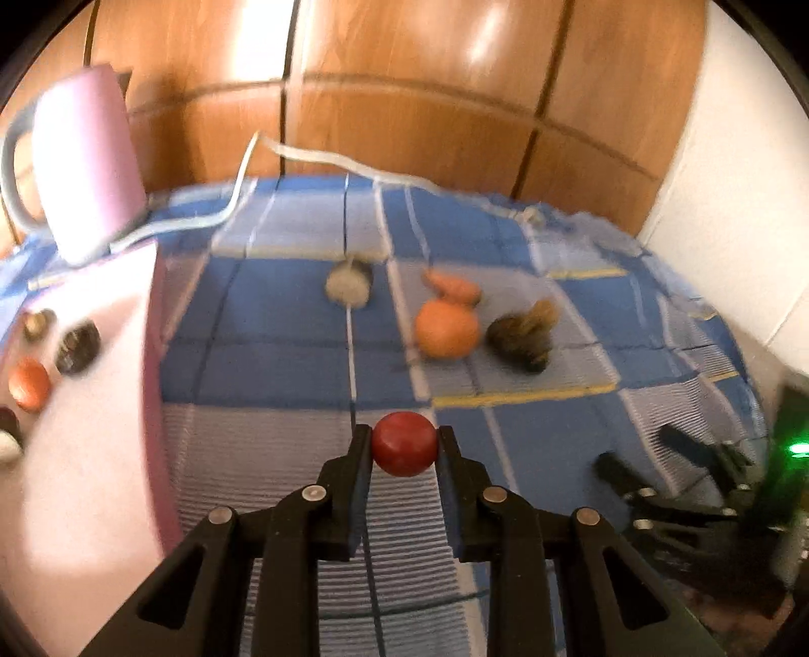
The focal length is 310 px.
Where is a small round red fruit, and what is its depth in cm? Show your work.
Position in the image: (405, 443)
Opposite edges: (405, 411), (405, 477)
Span in the image = 477 - 411 = 66 px
True span ≈ 2.4 cm
Depth = focal length · true span / span in the image = 310 · 2.4 / 66 = 11.3 cm
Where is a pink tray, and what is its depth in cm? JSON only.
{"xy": [152, 324], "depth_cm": 15.1}
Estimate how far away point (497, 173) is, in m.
0.44
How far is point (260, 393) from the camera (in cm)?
16.1
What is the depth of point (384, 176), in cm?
37.5
